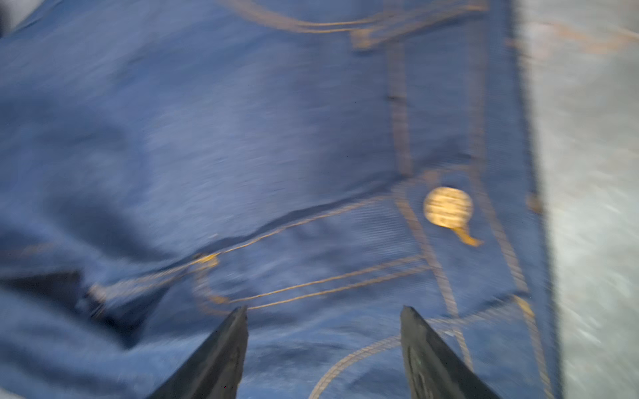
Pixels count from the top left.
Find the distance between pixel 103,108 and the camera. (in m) Depth: 0.169 metres.
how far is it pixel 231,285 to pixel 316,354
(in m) I get 0.081 metres.
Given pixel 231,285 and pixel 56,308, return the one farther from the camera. Pixel 56,308 is deeper.
